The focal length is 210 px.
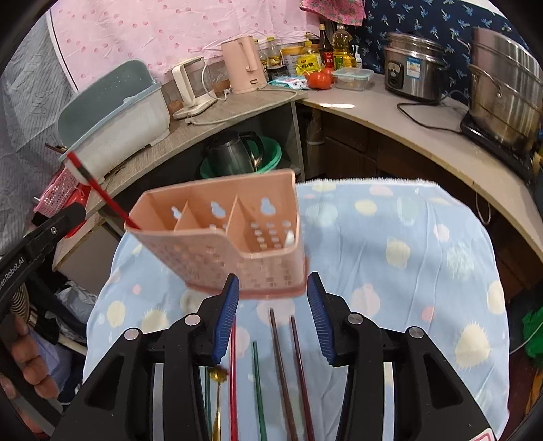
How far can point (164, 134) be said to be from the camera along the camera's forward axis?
576mm

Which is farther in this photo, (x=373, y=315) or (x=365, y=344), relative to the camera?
(x=373, y=315)

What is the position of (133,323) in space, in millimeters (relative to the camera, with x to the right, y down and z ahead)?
(-234, 159, 271)

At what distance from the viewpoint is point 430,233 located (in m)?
0.240

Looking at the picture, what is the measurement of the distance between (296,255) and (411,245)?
170 millimetres

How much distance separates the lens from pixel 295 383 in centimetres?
19.1

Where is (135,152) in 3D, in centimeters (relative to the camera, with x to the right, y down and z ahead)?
(-47.4, -26.1, 57.9)

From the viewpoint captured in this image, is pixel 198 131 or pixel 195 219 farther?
pixel 198 131

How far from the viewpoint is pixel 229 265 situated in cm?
20.6

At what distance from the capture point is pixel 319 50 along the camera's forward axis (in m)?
0.705

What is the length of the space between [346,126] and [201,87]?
571 millimetres

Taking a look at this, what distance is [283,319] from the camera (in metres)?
0.244

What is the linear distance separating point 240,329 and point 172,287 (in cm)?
13.7

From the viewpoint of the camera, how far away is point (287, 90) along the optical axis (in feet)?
2.059

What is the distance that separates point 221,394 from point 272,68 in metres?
1.083

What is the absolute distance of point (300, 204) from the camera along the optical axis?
1.061ft

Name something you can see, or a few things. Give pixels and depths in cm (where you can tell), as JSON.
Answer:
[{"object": "blue spotted cloth", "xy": [390, 271], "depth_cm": 24.0}, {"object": "pink perforated utensil holder", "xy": [238, 237]}, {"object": "gold spoon", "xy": [217, 377], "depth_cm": 20.4}, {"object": "red chopstick", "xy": [102, 193], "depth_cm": 17.0}, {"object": "white spoon", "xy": [289, 238]}]

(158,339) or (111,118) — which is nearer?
(158,339)
